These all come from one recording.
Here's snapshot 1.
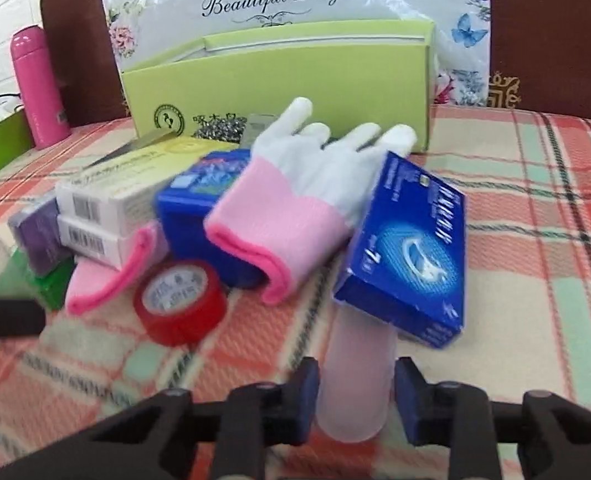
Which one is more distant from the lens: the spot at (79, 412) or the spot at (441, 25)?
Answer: The spot at (441, 25)
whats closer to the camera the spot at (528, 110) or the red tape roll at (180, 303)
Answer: The red tape roll at (180, 303)
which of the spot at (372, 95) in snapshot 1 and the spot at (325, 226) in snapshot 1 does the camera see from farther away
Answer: The spot at (372, 95) in snapshot 1
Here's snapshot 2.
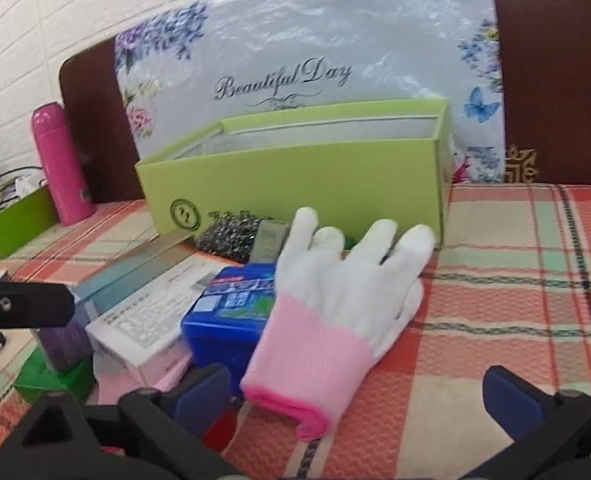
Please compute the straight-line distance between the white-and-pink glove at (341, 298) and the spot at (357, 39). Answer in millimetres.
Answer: 303 mm
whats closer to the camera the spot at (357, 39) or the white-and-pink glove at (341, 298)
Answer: The white-and-pink glove at (341, 298)
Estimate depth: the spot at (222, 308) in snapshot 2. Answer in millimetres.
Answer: 205 mm
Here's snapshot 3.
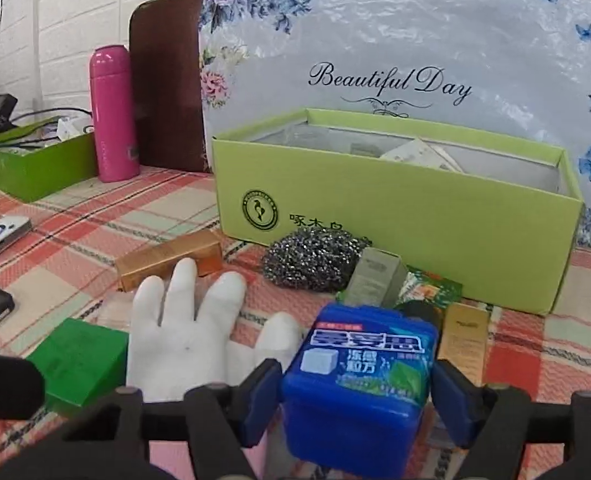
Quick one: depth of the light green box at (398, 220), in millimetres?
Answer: 269 mm
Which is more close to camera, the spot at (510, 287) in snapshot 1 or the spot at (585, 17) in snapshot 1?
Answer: The spot at (510, 287) in snapshot 1
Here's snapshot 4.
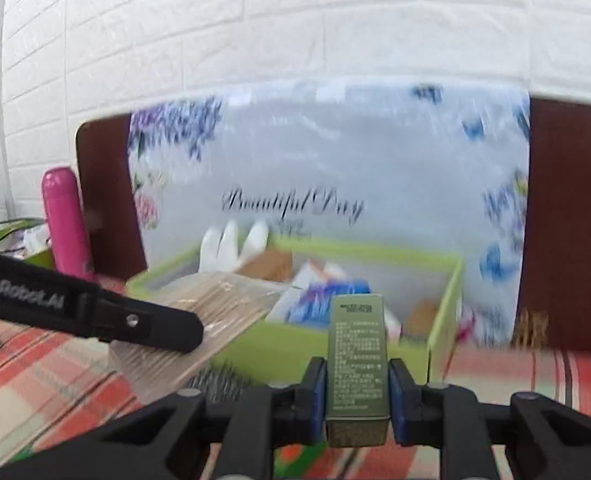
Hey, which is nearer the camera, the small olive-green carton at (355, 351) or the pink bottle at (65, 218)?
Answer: The small olive-green carton
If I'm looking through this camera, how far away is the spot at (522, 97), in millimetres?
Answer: 302 mm
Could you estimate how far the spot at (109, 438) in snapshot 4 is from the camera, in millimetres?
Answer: 70 mm
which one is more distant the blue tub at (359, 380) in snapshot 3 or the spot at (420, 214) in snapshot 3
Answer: The spot at (420, 214) in snapshot 3
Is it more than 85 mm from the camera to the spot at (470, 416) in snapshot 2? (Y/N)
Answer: Y
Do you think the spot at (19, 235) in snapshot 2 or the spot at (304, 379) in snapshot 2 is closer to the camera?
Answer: The spot at (304, 379) in snapshot 2
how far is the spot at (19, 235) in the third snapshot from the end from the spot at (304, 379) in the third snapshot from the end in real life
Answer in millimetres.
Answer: 598 mm
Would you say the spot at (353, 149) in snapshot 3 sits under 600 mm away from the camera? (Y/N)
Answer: Y
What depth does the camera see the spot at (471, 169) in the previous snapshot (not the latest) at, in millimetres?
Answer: 370 mm
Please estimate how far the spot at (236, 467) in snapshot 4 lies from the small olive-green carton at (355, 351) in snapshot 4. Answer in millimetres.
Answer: 68 mm
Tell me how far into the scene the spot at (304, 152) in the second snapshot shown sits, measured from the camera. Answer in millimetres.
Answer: 302 mm
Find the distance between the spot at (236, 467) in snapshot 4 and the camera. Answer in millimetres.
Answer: 62 mm
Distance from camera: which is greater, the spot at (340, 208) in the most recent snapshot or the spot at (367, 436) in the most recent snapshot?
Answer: The spot at (340, 208) in the most recent snapshot
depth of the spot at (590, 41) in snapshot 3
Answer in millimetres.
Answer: 270 mm
